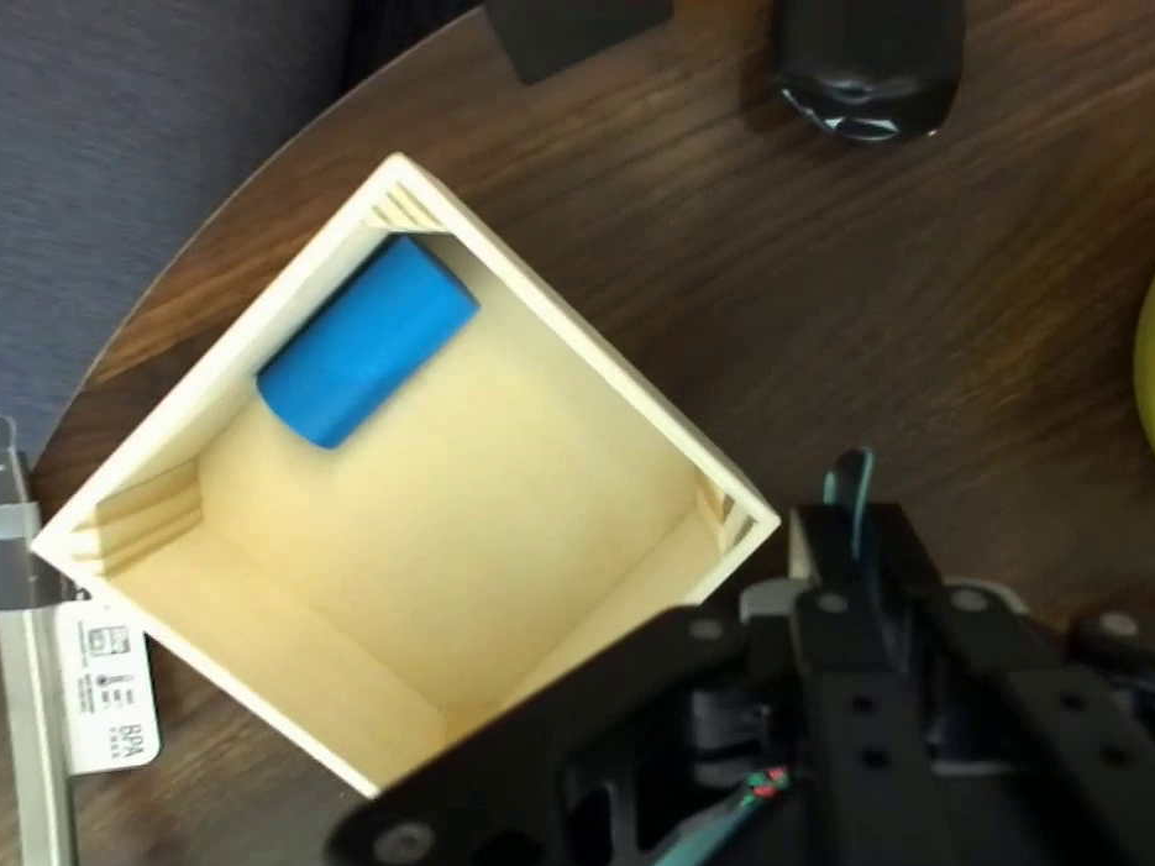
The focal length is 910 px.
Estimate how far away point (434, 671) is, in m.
0.318
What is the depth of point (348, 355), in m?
0.273
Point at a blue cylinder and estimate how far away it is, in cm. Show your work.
Position in the image: (368, 339)
Opposite edges: (284, 423), (443, 264)
Size in pixels = sqrt((443 - 284)**2 + (423 - 264)**2) = 225 px
Physical size ~ 7.0 cm
Distance = focal length * physical size / size in pixels = 910 * 7.0 / 225 = 28.3 cm
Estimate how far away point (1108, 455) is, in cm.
32.2
